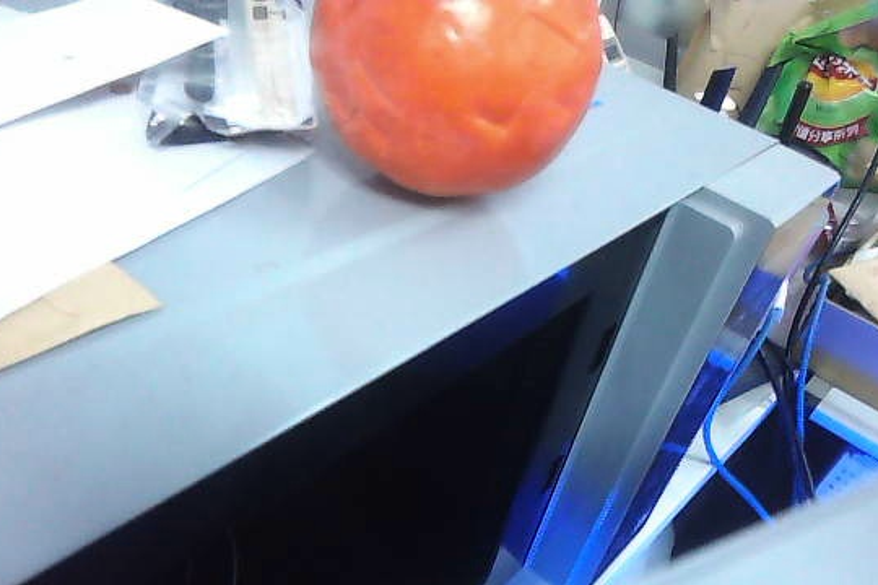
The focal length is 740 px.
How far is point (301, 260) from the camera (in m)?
0.18
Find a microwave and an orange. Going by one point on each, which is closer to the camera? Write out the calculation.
Microwave: pixel (233, 504), depth ≈ 14.3 cm
Orange: pixel (456, 96), depth ≈ 17.1 cm
Depths: 14.3 < 17.1
Closer to the camera: microwave
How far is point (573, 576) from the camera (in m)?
0.40
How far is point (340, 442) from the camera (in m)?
0.16
